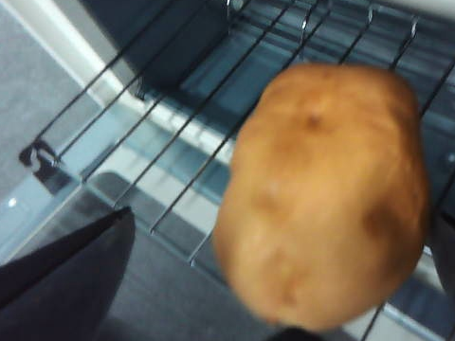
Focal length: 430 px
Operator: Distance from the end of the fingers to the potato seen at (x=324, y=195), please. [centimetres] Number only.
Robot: 2.6
